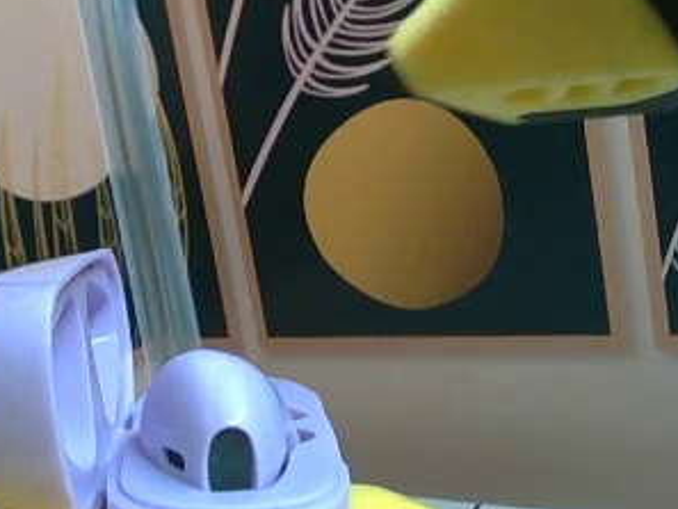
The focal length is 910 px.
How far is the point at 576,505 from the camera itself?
77.2cm

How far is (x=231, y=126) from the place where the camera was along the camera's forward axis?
32.54 inches

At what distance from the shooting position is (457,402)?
0.798m

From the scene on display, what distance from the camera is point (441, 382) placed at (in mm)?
800

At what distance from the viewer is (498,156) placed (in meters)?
0.733

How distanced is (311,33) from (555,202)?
0.804 ft

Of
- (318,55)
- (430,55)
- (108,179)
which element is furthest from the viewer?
(108,179)

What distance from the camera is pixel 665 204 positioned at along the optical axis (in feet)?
2.269

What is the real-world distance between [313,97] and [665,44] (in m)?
0.596

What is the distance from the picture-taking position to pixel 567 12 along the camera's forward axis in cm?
20.4

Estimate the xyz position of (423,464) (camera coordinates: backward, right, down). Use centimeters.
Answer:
(-82.4, 7.2, 18.5)

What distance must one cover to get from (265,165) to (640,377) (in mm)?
355

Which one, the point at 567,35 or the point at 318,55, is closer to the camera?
the point at 567,35

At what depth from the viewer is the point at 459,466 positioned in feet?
2.653

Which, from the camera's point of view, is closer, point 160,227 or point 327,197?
point 327,197

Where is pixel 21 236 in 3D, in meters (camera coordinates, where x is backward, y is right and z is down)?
(-0.743, -0.270, -0.015)

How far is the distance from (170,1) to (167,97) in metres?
0.090
